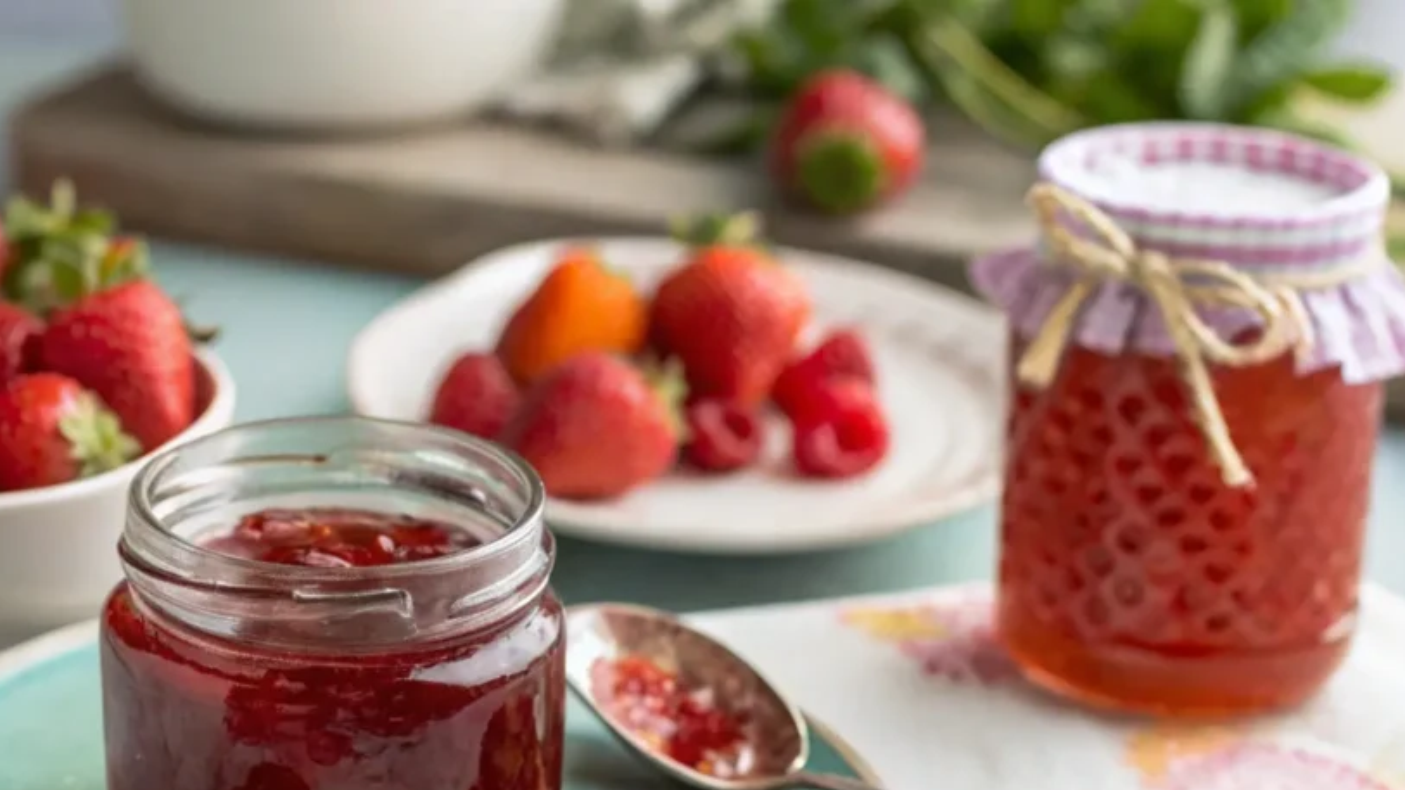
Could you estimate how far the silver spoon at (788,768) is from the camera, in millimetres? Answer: The silver spoon at (788,768) sits about 631 mm away.
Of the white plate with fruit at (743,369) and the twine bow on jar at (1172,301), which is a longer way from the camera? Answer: The white plate with fruit.
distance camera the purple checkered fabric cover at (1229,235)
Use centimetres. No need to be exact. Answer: Maybe 64 cm.
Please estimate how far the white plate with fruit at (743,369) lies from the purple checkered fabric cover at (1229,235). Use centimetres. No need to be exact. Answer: They're about 19 cm apart.
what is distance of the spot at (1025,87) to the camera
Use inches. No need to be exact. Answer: It's 41 in away.
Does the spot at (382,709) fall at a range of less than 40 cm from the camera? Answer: no
